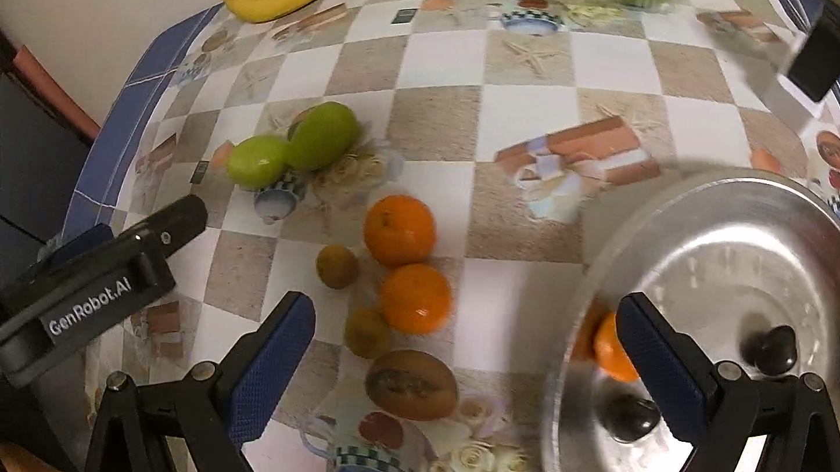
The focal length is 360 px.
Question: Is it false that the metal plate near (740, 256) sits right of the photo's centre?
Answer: No.

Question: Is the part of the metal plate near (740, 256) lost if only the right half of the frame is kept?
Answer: No.

